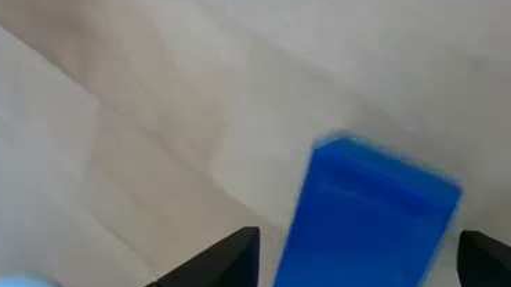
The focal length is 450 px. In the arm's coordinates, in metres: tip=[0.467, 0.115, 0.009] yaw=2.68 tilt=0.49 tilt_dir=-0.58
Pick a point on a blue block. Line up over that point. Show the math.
Blue block: pixel (362, 261)
Going straight down, the gripper lands at: (357, 247)
Error right in the image ≈ 0.004 m
Error up in the image ≈ 0.000 m
Image right, in the arm's axes = (cos(yaw), sin(yaw)) = (cos(2.68), sin(2.68)) = (-0.895, 0.445)
Image up, in the arm's axes = (-sin(yaw), cos(yaw)) = (-0.445, -0.895)
Move = error right * image right + error up * image up = 0.004 * (-0.895, 0.445) + 0.000 * (-0.445, -0.895) = (-0.004, 0.002) m
Target = tip + move = (0.467, 0.115) + (-0.004, 0.002) = (0.463, 0.117) m
Length of the move = sqrt((-0.004)^2 + 0.002^2) = 0.004 m
Lined up before the move (within 0.02 m)? 0.004 < 0.02, so yes
